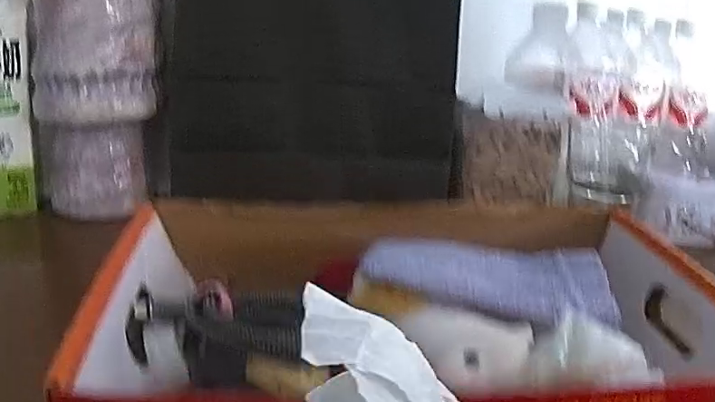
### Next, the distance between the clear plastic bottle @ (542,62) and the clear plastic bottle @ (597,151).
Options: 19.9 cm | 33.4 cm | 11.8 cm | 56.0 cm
11.8 cm

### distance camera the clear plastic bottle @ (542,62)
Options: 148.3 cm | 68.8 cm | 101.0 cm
68.8 cm

